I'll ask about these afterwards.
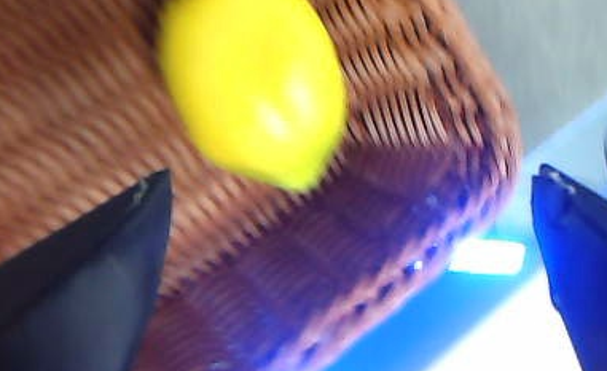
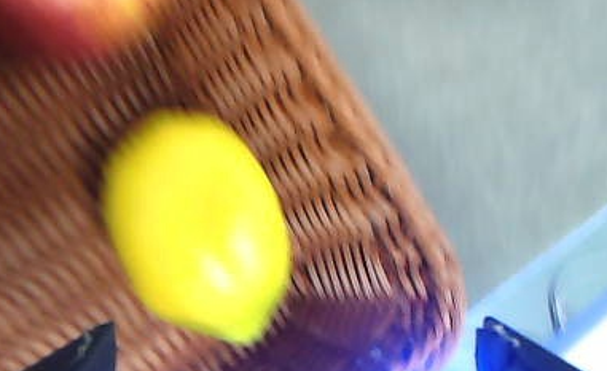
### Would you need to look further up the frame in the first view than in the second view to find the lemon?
Yes

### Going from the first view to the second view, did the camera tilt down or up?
Up

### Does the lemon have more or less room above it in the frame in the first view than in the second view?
Less

